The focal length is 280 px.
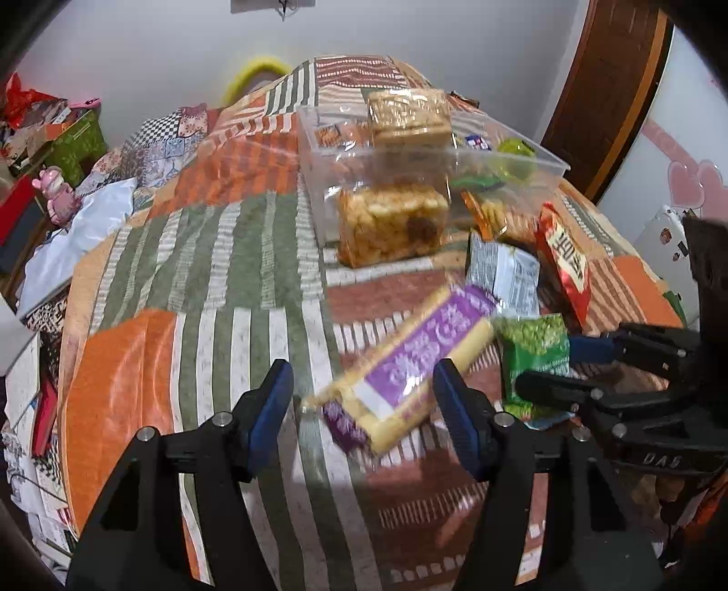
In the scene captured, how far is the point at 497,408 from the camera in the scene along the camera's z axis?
0.140 meters

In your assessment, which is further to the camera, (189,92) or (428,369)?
(189,92)

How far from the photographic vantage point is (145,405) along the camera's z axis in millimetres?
120

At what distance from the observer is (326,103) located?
0.400 m

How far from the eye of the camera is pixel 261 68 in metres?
1.015

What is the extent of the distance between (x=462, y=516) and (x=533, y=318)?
125 millimetres

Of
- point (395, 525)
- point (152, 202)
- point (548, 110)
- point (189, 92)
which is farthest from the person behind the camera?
point (548, 110)

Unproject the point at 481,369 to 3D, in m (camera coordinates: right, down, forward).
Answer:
(0.070, 0.046, 0.154)

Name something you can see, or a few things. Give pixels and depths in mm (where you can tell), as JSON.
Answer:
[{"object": "pink toy", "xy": [56, 196]}, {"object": "puffed-rice cake", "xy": [391, 223], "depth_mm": 177}, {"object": "green pea packet", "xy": [533, 359], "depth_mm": 138}, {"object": "purple-and-yellow wafer pack", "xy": [410, 359], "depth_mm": 134}, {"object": "clear plastic box", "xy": [537, 157]}]

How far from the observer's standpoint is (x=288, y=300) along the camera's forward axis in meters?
0.181

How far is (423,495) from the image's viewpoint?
111mm

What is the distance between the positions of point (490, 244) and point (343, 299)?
116mm

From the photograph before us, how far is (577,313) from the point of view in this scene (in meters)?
0.170

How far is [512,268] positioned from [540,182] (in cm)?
12.1

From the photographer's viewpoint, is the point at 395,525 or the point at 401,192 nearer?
the point at 395,525

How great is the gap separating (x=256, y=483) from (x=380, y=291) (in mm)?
140

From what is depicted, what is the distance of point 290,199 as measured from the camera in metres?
0.242

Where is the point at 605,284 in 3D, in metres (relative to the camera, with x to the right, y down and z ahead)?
(0.253, -0.009, 0.213)
